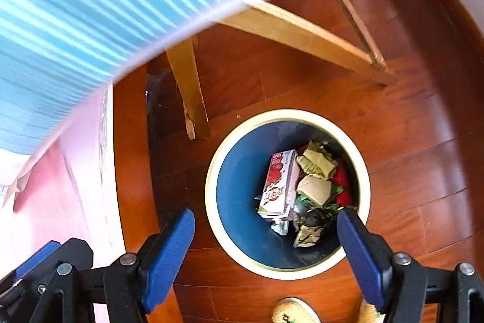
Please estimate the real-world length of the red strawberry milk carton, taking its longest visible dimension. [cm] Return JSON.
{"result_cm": 13}
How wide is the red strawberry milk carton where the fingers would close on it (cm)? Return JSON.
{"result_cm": 6}
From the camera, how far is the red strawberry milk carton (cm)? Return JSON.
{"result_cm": 42}
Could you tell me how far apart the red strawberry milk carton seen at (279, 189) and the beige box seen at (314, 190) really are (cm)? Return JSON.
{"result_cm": 6}
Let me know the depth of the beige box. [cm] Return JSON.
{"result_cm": 41}
